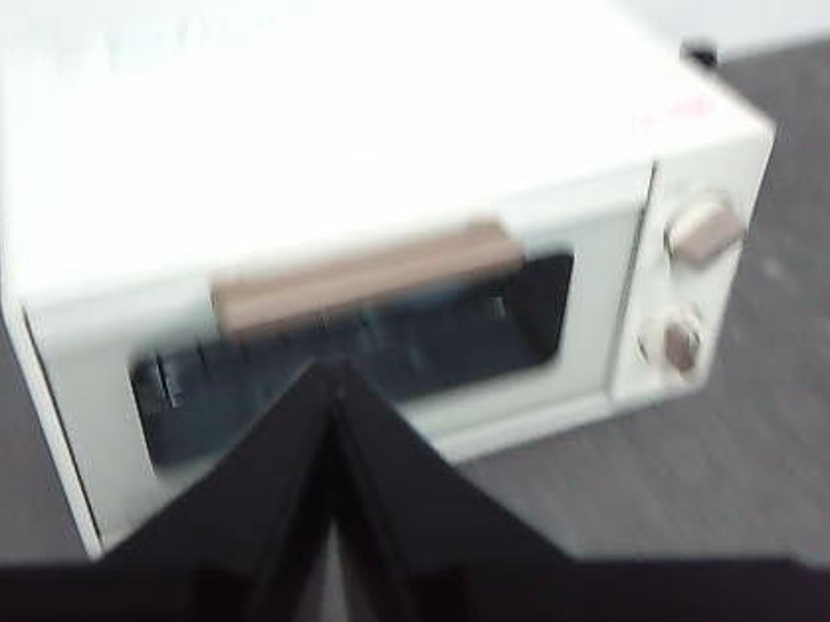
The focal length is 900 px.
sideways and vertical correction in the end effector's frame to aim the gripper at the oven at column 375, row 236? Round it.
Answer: right by 1 in; down by 3 in
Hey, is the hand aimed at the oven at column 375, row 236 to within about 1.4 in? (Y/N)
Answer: N
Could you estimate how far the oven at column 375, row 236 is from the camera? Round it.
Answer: ~15 in
